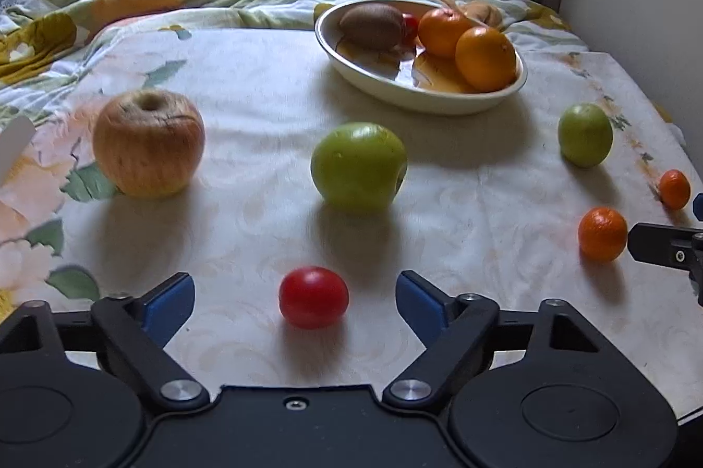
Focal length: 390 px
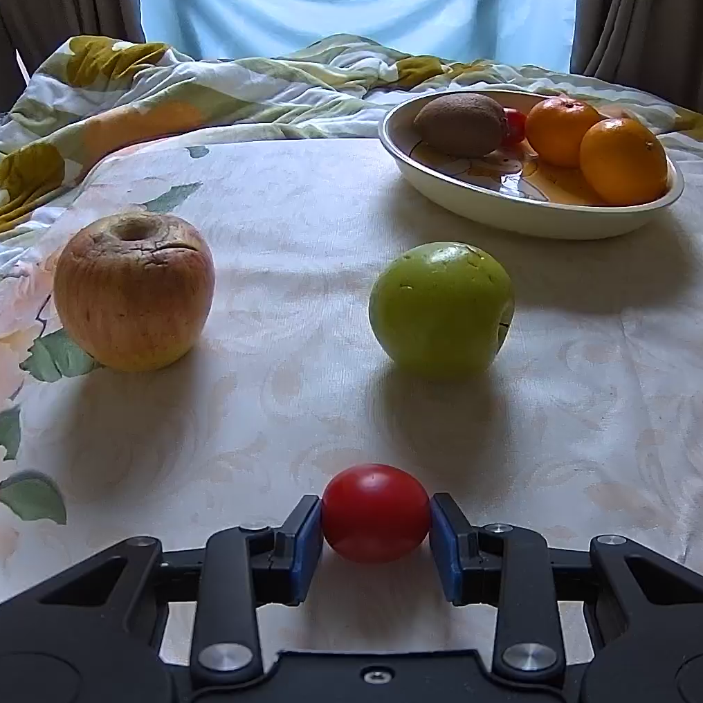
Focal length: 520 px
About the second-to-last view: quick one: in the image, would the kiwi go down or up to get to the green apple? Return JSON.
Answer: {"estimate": "down"}
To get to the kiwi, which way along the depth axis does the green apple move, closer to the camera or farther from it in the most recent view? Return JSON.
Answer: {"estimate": "farther"}
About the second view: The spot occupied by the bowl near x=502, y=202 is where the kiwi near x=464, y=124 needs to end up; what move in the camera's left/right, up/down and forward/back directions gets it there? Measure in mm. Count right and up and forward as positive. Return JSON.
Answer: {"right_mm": 5, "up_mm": -79, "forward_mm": -61}
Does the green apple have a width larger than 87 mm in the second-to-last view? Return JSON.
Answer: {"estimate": false}
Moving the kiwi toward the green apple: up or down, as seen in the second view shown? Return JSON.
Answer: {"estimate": "down"}
